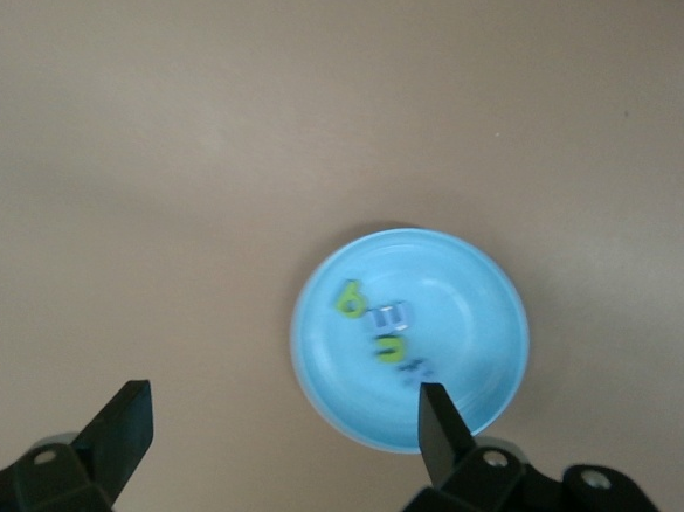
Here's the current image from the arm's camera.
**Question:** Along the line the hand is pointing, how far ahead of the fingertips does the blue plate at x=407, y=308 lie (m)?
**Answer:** Approx. 0.245 meters.

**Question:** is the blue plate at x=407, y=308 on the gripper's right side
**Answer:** Yes.

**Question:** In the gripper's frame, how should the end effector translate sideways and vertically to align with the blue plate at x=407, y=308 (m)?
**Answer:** Right 0.095 meters, down 0.024 meters.

